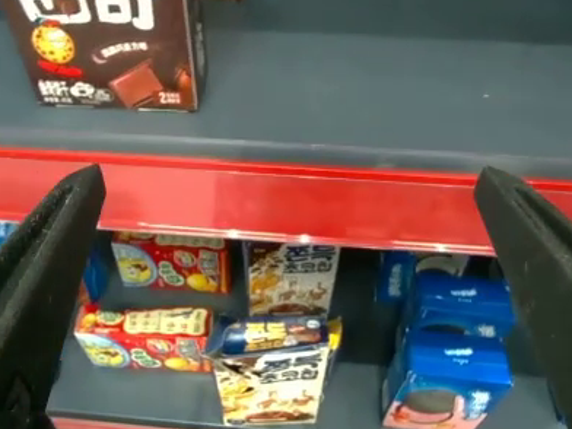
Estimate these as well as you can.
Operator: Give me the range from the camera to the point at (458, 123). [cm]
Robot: approximately 25 centimeters
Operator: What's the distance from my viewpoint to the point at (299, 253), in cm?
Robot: approximately 52 centimeters
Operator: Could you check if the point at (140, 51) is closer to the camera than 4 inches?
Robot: no
